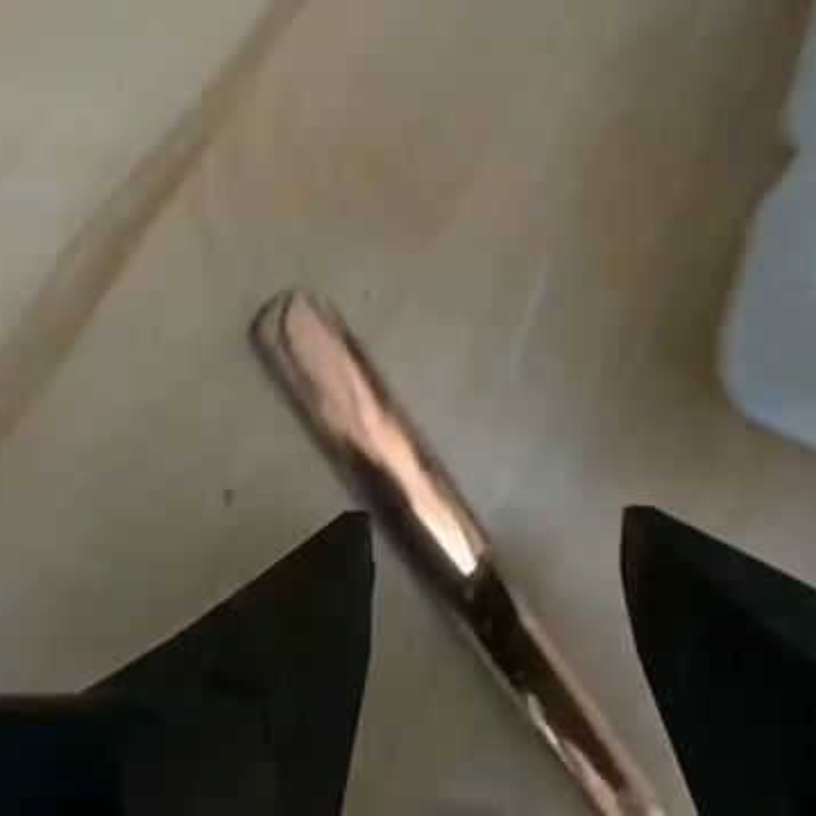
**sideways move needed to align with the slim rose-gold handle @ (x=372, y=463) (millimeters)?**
Left: 20 mm

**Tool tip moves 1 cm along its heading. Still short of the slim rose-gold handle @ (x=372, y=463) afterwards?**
Yep

